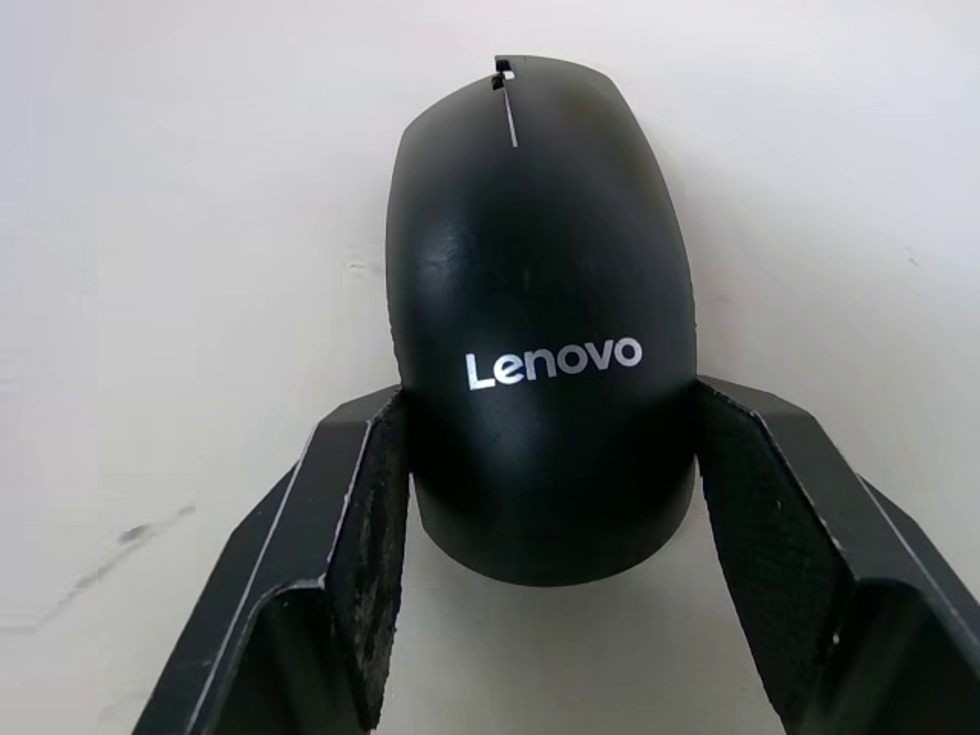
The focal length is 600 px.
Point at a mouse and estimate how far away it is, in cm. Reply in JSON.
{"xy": [539, 271], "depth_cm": 9.0}
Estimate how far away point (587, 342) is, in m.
0.09
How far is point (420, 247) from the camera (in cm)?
9.9
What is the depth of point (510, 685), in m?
0.08
